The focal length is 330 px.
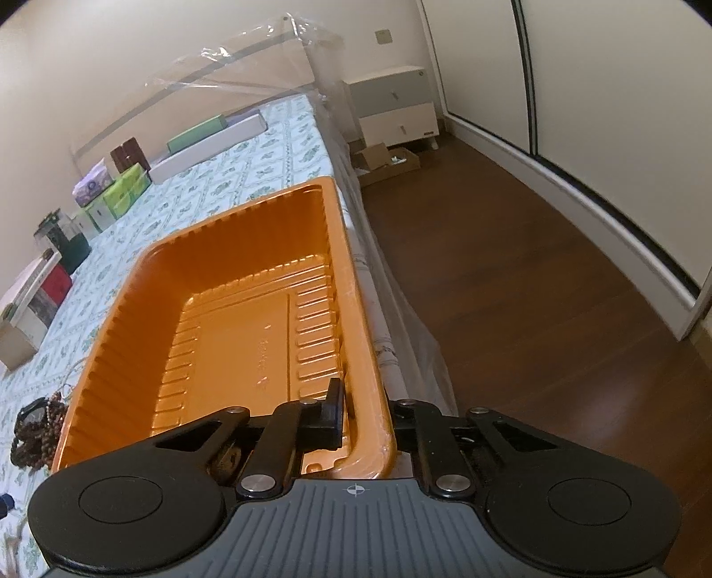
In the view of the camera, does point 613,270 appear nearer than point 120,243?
No

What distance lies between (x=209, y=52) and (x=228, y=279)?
1.812 meters

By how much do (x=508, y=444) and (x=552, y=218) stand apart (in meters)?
1.269

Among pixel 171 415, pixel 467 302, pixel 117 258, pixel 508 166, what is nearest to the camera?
pixel 171 415

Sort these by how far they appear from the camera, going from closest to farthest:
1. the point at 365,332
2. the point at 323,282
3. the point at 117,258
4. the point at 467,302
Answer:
1. the point at 365,332
2. the point at 323,282
3. the point at 117,258
4. the point at 467,302

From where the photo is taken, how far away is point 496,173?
1.359 meters

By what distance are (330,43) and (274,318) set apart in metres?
1.863

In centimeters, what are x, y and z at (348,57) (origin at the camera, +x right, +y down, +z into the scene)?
(-4.2, -141.5, 149.4)

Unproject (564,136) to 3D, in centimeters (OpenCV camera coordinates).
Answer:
(72.2, -58.8, 86.7)

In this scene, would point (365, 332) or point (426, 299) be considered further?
point (426, 299)

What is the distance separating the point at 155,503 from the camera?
4.3 centimetres

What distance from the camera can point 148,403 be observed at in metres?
0.207

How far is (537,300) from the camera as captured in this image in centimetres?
85.8

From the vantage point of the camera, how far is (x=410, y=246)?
1.168 meters

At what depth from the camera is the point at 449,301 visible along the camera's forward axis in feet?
3.108

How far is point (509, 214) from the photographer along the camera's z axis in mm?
1140

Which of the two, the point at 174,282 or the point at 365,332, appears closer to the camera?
the point at 365,332

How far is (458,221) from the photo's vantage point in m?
1.192

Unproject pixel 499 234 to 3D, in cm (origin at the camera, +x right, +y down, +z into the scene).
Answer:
(51.0, -26.0, 108.7)

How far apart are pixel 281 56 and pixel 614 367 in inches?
77.61

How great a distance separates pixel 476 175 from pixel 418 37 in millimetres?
986

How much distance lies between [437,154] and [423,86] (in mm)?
390

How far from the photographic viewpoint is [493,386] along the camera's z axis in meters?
0.728
